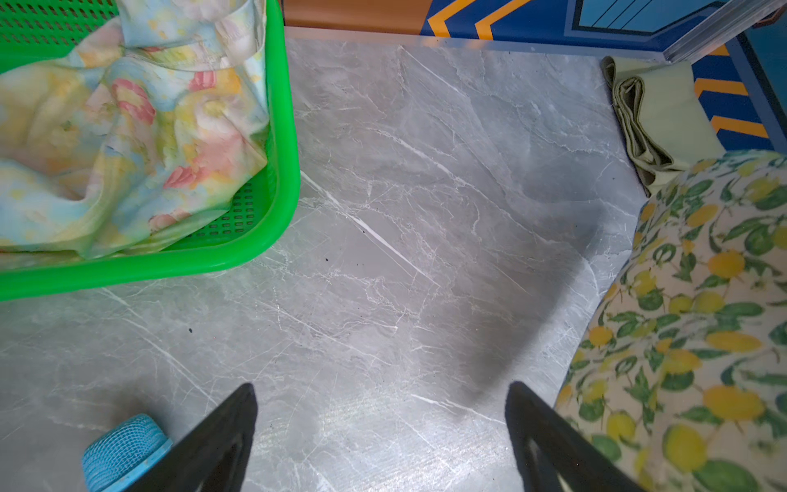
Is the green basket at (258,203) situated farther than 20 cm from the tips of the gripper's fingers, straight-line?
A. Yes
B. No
A. Yes
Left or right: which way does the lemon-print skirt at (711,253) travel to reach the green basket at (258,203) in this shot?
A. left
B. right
A. left
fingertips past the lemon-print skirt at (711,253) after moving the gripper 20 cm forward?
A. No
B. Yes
B. Yes
